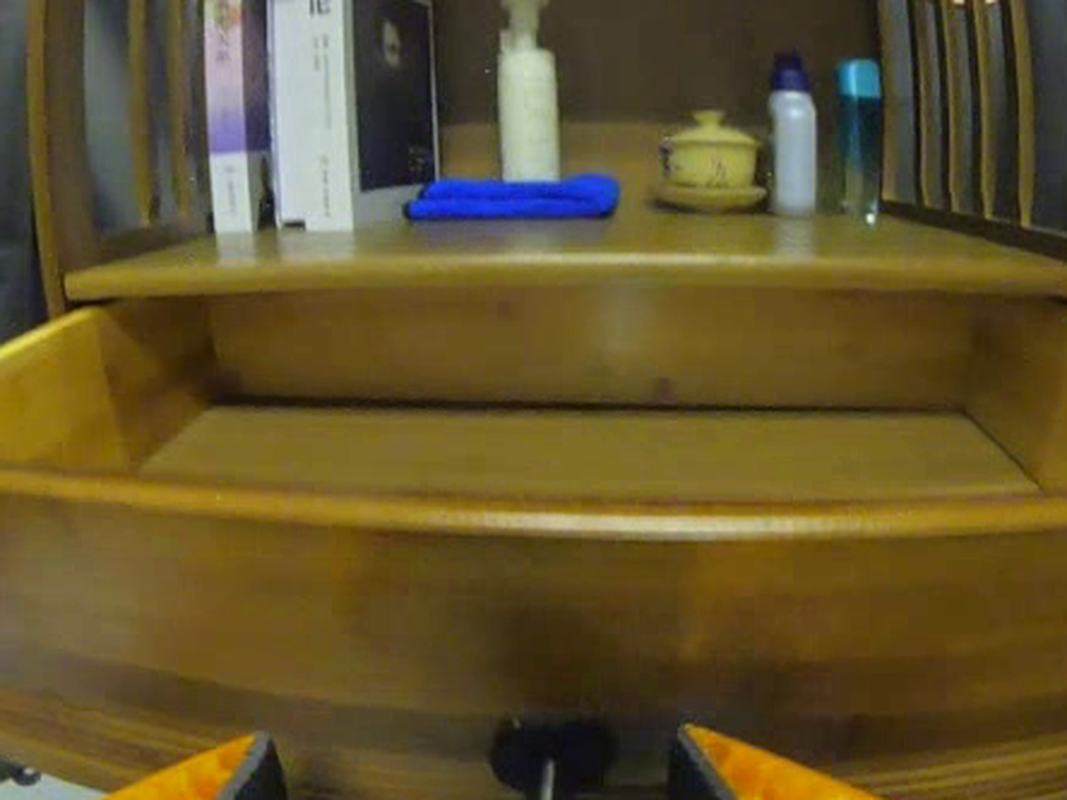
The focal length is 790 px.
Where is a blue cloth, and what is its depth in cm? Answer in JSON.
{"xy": [462, 200], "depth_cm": 50.6}
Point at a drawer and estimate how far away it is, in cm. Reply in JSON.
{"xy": [890, 532], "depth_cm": 13.1}
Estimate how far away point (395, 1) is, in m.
0.474
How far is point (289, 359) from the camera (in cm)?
46.5
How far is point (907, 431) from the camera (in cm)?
39.2
